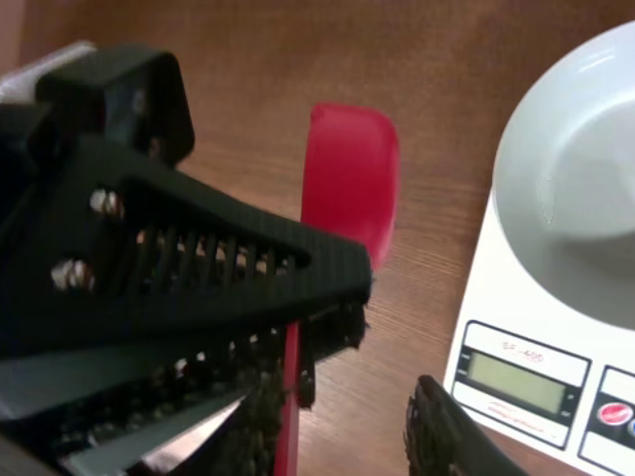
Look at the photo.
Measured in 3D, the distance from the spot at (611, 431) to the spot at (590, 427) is 1 cm.
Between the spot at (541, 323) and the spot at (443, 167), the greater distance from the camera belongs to the spot at (443, 167).
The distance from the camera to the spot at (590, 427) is 21 cm.
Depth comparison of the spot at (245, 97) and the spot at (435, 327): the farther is the spot at (245, 97).
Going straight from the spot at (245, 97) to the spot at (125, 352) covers 35 cm.
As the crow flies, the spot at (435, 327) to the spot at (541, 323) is 7 cm.
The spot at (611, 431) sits 21 cm from the camera.
